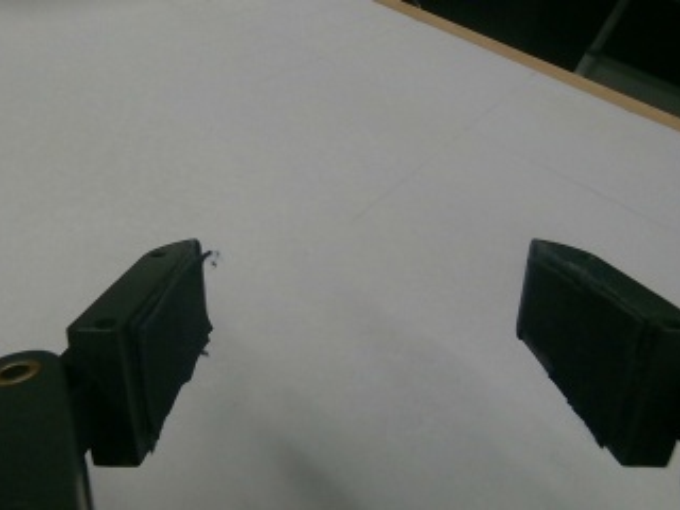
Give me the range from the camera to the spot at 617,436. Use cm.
7.7 cm.
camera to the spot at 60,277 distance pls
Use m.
Depth: 0.162 m.
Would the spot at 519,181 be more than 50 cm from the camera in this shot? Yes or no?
no
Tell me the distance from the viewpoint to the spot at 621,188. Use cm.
28.3 cm from the camera.
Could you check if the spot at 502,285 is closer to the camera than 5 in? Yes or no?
no
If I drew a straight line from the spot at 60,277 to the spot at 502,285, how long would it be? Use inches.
About 6.9 in, straight-line.
